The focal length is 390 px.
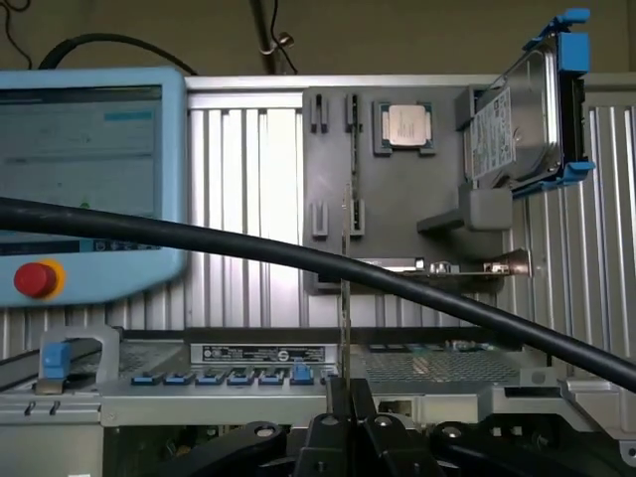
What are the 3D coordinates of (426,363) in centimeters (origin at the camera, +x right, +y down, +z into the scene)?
(8.7, 9.5, 30.9)

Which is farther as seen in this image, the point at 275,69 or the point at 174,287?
the point at 275,69

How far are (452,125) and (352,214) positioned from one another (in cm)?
14.5

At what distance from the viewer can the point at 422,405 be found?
0.232 metres

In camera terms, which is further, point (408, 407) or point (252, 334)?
point (252, 334)

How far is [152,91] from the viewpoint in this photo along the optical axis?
1.258 ft

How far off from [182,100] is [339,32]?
1121 mm

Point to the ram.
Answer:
(345, 329)

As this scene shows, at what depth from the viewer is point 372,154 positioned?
407 mm

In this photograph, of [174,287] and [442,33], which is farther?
[442,33]

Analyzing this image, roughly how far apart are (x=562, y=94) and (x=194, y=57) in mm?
1305

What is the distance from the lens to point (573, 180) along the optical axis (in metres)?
0.260

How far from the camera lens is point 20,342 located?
39.0cm

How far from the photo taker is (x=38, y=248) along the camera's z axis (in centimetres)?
36.2

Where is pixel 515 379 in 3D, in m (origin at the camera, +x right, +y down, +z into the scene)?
(0.133, 0.091, 0.260)

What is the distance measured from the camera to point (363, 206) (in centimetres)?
38.4

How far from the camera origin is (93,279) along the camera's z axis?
1.167 ft

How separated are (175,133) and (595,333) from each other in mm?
478
